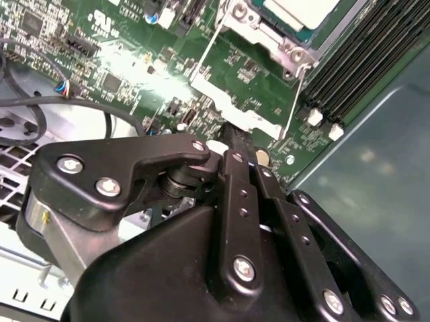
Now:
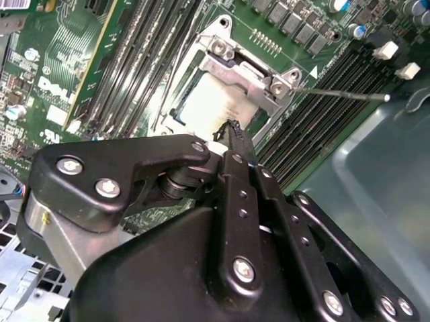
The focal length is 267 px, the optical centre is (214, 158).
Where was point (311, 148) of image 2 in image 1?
[406, 35]
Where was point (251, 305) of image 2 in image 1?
on the gripper
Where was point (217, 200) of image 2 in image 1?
on the gripper
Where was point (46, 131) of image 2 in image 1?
[96, 13]
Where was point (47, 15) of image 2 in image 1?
out of view
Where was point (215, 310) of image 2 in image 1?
on the gripper
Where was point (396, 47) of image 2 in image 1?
out of view
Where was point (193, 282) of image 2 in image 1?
on the gripper
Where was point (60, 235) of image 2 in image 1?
on the gripper
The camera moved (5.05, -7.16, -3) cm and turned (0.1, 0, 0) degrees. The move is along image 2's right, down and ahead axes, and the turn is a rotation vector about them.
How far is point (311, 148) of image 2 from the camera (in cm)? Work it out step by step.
In image 1: (406, 35)
Lens distortion: small
Without the rotation = (406, 35) rotated by (-0.1, 0, 0) degrees = (406, 36)
Shift in y = 36 − 148 = -112 px
Pixels from centre = 36 − 158 = -122 px
Depth = (focal length × move down − pixels from centre × move ahead) / shift = (267 × (-7.16) − (-122) × (-3)) / (-112) = (-1911.72 − 366) / (-112) = -2277.72 / (-112) = 20.3 cm
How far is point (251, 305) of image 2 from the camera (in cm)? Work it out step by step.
In image 1: it moves with the camera, so can't triangulate
Depth by eye ≈ 6.1 cm
